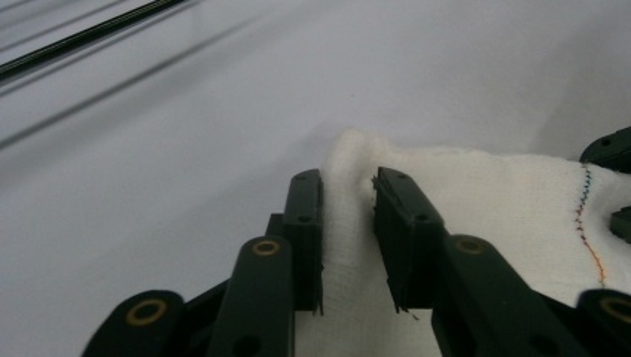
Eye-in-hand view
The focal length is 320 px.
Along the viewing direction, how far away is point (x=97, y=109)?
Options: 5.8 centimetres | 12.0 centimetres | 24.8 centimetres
12.0 centimetres
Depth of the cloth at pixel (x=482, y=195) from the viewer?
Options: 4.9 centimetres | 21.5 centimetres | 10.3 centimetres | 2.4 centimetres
10.3 centimetres
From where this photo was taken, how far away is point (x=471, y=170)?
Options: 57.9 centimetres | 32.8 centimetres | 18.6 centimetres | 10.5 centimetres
10.5 centimetres
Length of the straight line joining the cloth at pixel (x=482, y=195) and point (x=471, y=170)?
0.9 centimetres
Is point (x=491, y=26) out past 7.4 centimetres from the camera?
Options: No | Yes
Yes
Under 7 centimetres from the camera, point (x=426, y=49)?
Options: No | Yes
No
